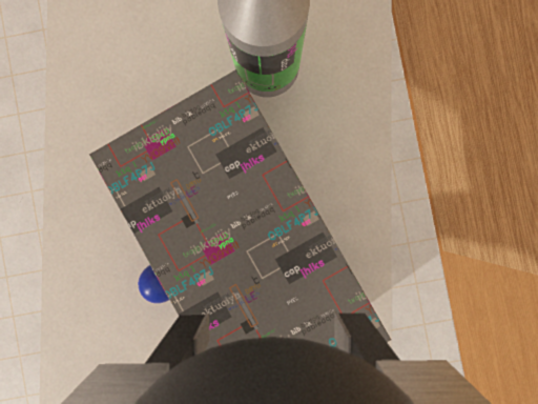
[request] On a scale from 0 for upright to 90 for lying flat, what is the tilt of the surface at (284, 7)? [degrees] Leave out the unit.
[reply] 34
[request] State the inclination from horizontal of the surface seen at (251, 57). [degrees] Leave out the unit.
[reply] 90
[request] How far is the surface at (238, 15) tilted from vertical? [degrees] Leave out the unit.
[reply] 34
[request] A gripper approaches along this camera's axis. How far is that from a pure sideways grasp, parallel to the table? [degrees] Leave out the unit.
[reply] 88
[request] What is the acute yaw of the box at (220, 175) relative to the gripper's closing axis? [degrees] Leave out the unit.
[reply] 61
